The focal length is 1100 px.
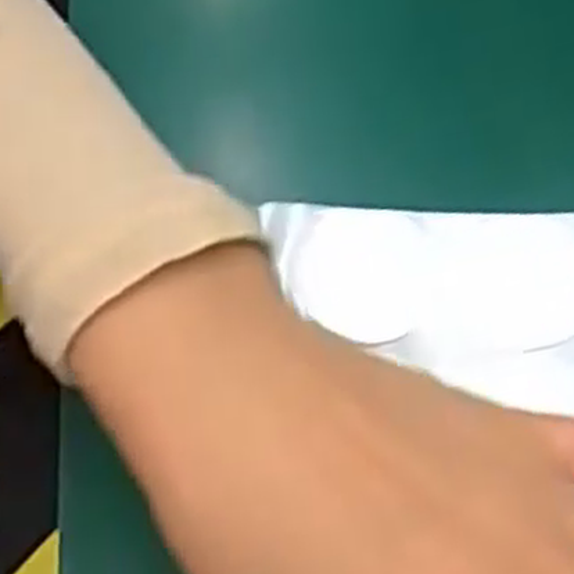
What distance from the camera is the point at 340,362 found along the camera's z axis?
24.1cm

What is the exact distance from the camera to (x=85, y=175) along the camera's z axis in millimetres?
244

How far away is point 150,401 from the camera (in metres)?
0.23

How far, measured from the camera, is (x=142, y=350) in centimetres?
22.7

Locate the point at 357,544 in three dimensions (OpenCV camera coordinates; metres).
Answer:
(0.014, 0.050, 0.215)

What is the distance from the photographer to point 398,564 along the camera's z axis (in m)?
0.21

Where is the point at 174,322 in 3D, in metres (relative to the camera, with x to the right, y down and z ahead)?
(-0.023, 0.007, 0.229)

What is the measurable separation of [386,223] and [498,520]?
0.13 m

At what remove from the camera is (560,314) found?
0.31 metres

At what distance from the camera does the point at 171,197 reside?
0.792 ft

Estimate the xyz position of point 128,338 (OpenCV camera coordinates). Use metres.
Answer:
(-0.032, 0.010, 0.227)

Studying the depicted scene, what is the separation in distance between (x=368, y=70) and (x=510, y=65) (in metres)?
0.07

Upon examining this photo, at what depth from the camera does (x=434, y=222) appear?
0.33 meters

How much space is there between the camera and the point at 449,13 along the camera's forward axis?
1.763 feet
